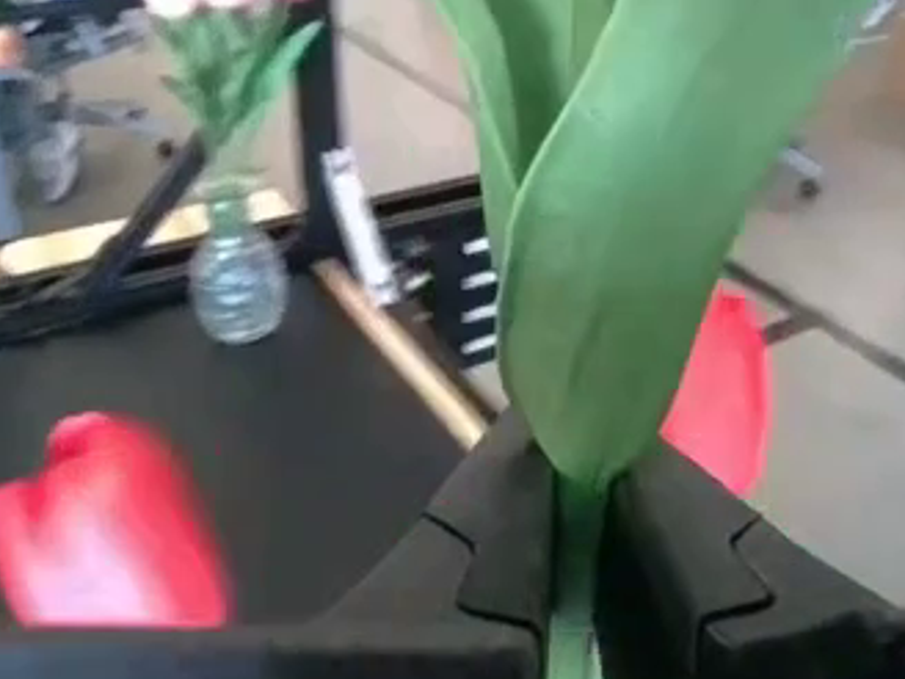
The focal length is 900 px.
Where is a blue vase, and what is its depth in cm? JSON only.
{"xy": [238, 260], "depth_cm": 71.5}
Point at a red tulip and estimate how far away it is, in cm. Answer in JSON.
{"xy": [97, 534], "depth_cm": 14.3}
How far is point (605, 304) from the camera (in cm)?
8.5
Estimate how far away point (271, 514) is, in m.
0.578
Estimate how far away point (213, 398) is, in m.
0.680
